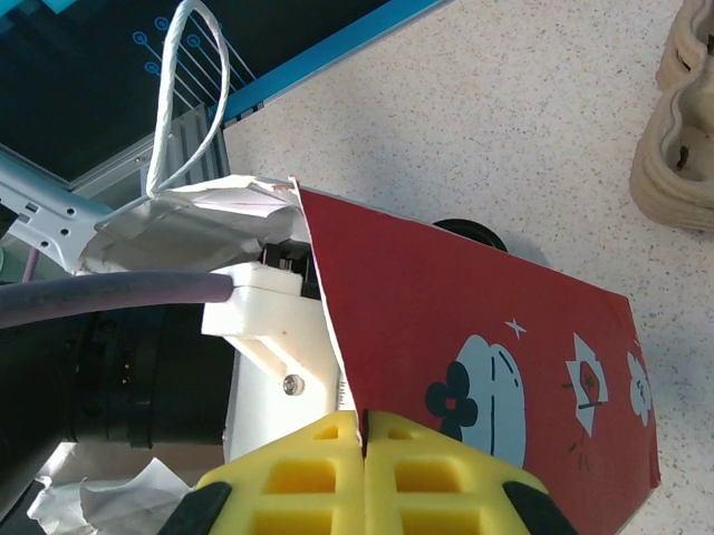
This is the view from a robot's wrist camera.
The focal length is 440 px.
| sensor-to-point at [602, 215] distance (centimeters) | 39.6 |
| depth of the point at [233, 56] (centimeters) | 63.3 |
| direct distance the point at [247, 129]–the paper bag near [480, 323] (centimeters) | 57.3 |
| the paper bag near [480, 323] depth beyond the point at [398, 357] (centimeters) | 2.5 |
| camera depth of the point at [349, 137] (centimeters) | 54.3 |
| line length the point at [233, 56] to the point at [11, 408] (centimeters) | 64.1 |
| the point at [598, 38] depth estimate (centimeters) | 46.4 |
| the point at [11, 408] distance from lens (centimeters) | 10.3 |
